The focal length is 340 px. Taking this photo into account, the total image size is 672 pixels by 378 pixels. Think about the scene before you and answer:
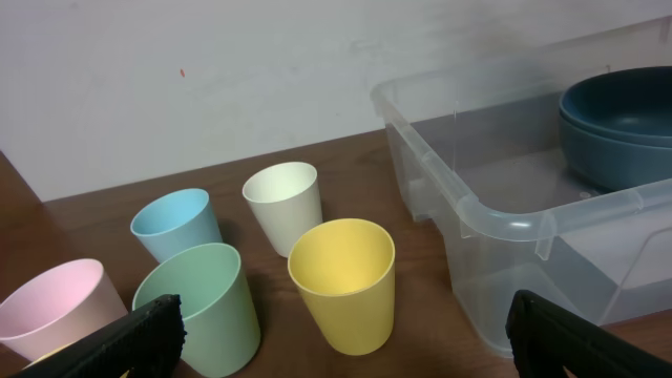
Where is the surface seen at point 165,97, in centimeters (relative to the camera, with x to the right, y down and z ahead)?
(-28.0, -15.0, 54.9)

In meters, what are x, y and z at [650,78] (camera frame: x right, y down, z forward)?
(0.343, -0.123, 0.371)

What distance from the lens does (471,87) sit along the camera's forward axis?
1.269 ft

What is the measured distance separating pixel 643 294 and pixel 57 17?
0.72 meters

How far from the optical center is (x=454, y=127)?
407mm

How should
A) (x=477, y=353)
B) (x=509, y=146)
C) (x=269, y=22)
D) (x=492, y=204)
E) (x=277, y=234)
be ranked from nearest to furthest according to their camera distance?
1. (x=477, y=353)
2. (x=277, y=234)
3. (x=492, y=204)
4. (x=509, y=146)
5. (x=269, y=22)

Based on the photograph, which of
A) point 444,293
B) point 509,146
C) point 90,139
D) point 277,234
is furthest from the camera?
point 90,139

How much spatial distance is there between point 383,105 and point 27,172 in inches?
25.55

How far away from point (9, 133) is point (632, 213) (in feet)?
2.61

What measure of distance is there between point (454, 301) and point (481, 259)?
0.11 meters

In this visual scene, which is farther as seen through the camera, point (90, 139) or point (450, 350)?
point (90, 139)

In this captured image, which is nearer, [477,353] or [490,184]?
[477,353]

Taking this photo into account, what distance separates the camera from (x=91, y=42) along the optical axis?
0.50 meters

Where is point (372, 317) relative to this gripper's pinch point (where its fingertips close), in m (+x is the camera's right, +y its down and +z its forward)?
(0.024, 0.053, 0.135)

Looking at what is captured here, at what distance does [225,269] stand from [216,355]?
0.217 feet

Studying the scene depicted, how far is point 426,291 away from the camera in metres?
0.30

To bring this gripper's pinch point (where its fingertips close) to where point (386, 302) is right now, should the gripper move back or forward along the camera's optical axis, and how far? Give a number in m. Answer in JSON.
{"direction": "forward", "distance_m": 0.141}

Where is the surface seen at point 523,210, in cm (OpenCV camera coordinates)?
(19.3, 2.2, 35.4)

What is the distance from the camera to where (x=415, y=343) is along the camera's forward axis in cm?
25.6

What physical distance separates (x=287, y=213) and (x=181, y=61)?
35.6cm

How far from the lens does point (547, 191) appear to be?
37.2 cm

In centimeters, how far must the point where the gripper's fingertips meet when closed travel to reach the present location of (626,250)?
18.0

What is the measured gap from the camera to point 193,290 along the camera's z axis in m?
0.29

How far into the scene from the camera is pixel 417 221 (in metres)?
0.38

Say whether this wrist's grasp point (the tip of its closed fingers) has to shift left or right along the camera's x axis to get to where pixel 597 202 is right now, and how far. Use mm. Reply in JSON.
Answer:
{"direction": "right", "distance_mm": 123}

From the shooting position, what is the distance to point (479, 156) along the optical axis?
43.0 centimetres

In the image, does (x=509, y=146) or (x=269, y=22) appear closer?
(x=509, y=146)
